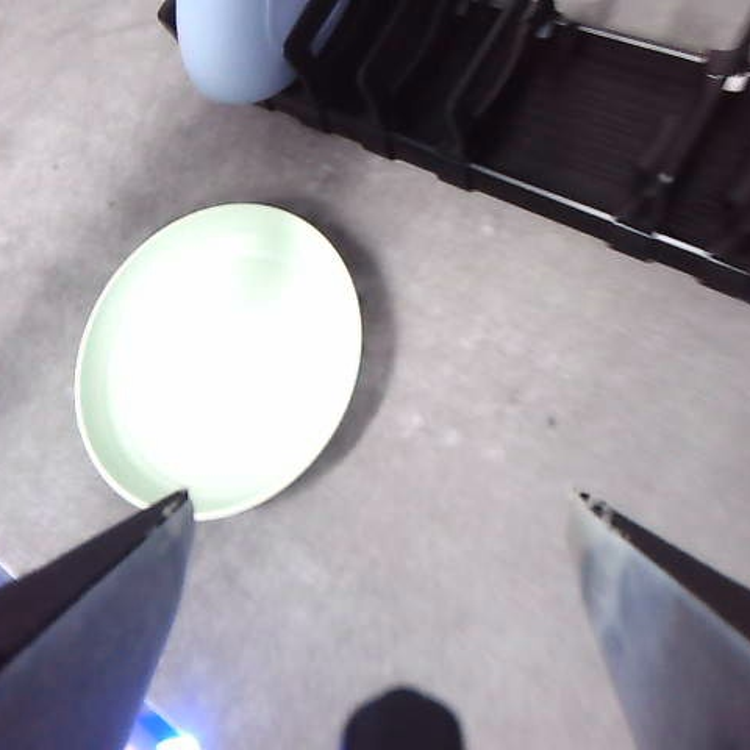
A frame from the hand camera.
I'd like to know the vertical offset, gripper frame, from my fingers' line to the rack at pixel (583, 127). Answer in m.
Answer: up by 0.057
quick check: the rack at pixel (583, 127) left or right of the tool tip
Answer: right
Looking at the gripper, is the green plate at pixel (217, 353) off to its left or its right?
Answer: left
Is the rack at pixel (583, 127) beyond where the jaws end up after a 0.6 meters advance along their pointing direction? Reply YES or NO.
Answer: NO
